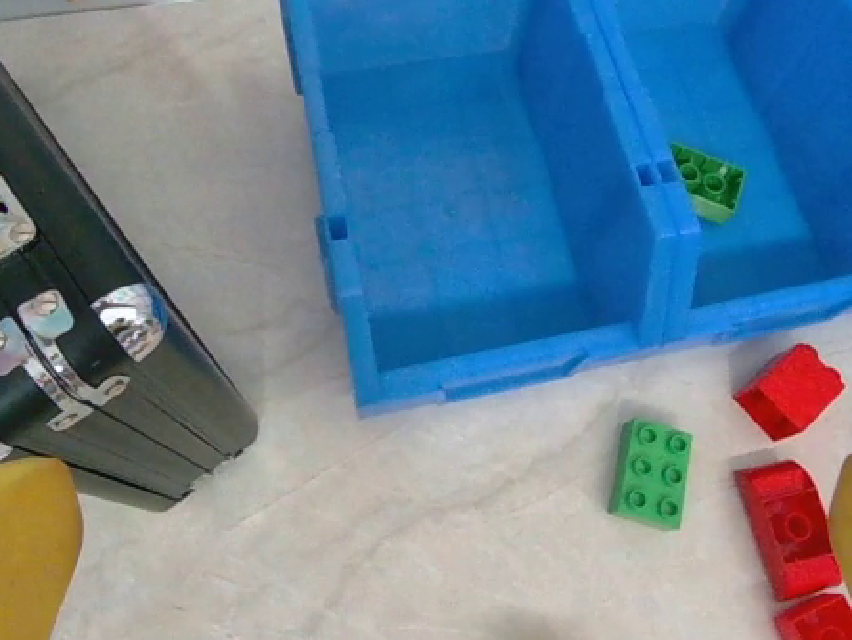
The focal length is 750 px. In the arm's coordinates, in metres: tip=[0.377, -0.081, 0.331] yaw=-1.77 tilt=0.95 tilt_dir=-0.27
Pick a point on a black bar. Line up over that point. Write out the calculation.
Black bar: pixel (37, 307)
Where the gripper would land: (391, 585)
Gap right in the image ≈ -0.099 m
Gap up in the image ≈ 0.059 m
Image right, in the arm's axes = (cos(yaw), sin(yaw)) = (cos(-1.77), sin(-1.77)) = (-0.198, -0.980)
Image up, in the arm's axes = (-sin(yaw), cos(yaw)) = (0.980, -0.198)
Move = gap right · image right + gap up · image up = -0.099 · (-0.198, -0.980) + 0.059 · (0.980, -0.198) = (0.077, 0.085) m
New position = tip + move = (0.377, -0.081) + (0.077, 0.085) = (0.454, 0.004) m
Distance to move = √(0.077² + 0.085²) = 0.115 m
Lined up before the move (within 0.02 m)? 0.115 ≥ 0.02, so no
